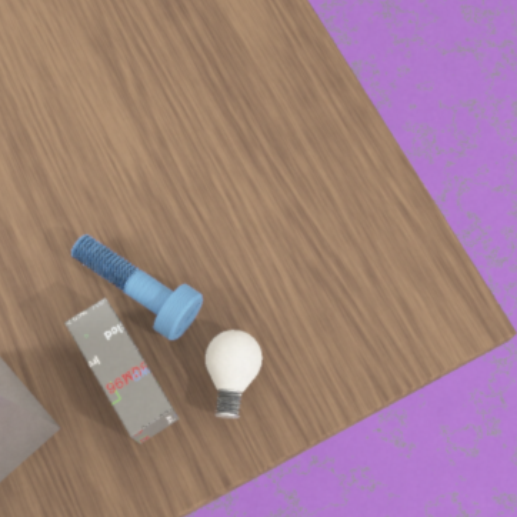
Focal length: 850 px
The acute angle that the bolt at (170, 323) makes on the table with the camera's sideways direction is 35 degrees.
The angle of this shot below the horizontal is 72 degrees.
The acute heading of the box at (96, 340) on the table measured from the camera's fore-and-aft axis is 29 degrees.
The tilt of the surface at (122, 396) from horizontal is 0 degrees.
